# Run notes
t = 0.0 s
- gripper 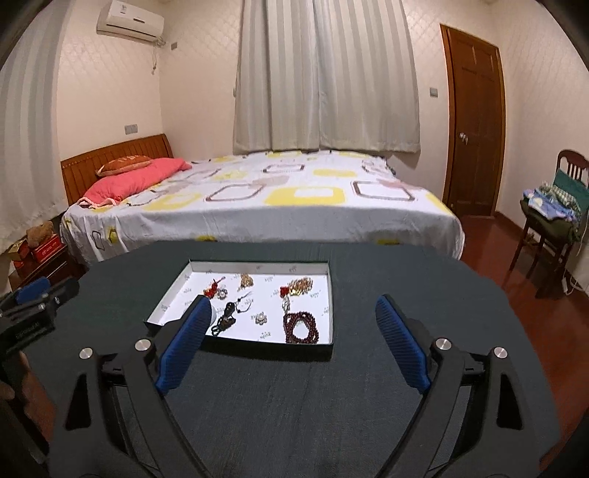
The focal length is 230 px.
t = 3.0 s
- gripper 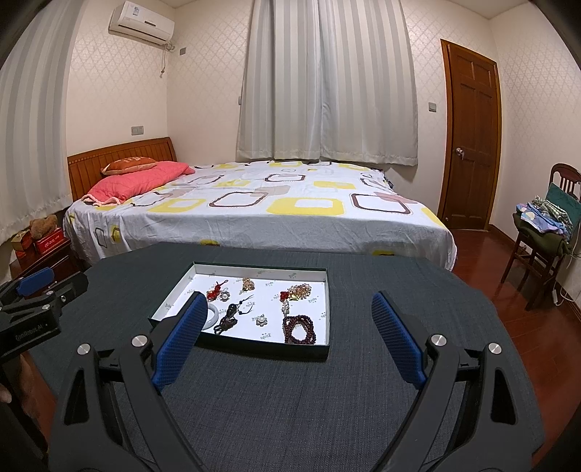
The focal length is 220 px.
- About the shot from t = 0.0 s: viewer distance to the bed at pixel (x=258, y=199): 2.5ft
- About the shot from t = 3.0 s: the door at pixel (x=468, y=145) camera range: 5.2ft
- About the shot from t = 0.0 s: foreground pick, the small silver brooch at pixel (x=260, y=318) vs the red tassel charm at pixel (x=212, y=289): the small silver brooch
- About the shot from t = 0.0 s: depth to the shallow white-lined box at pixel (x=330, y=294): 1.3ft
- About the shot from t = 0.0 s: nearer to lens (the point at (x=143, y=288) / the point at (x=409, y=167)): the point at (x=143, y=288)
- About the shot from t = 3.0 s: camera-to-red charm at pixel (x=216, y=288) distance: 1.5ft
